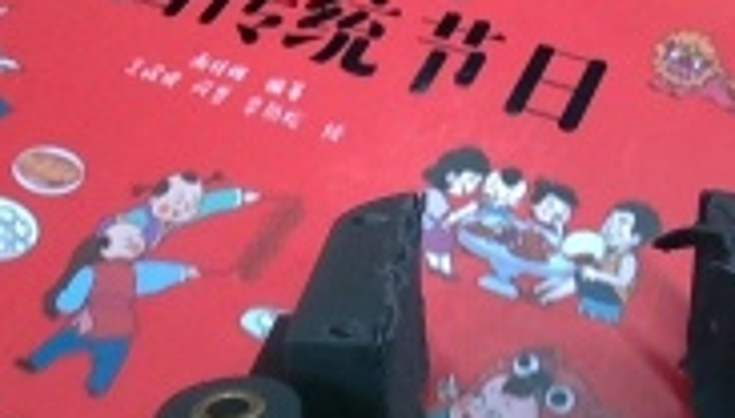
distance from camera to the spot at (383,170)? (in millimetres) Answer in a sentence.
Relative to the camera, the spot at (383,170) sits at a depth of 132mm.
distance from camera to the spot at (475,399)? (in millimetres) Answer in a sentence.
Relative to the camera, the spot at (475,399) sits at a depth of 109mm.
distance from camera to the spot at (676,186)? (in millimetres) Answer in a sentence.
Relative to the camera, the spot at (676,186) sits at a depth of 120mm.
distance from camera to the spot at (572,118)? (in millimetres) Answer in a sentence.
Relative to the camera, the spot at (572,118) sits at a depth of 130mm.
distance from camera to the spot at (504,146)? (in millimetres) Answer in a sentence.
Relative to the camera, the spot at (504,146) sits at a depth of 130mm.
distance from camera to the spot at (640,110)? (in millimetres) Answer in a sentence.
Relative to the camera, the spot at (640,110) sits at a depth of 129mm.
